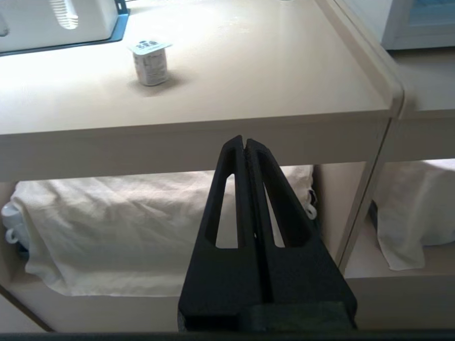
Input: Any idea how wide the small cup is? In cm, please. Reply in plain English.
Output: About 5 cm across.
